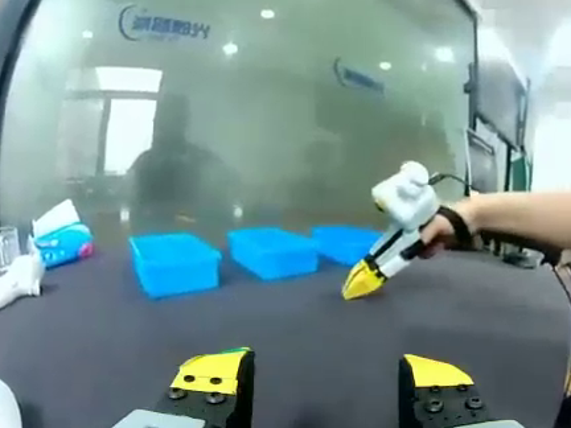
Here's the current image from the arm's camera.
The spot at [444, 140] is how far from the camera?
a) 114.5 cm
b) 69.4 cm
a) 114.5 cm
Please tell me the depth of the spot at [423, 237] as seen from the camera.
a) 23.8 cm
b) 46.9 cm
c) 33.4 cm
c) 33.4 cm
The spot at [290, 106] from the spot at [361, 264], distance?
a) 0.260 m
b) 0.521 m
b) 0.521 m
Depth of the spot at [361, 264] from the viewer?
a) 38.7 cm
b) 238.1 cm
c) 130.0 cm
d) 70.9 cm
a) 38.7 cm
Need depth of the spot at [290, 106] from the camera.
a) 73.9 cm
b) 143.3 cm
a) 73.9 cm
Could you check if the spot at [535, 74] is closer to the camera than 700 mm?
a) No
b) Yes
a) No
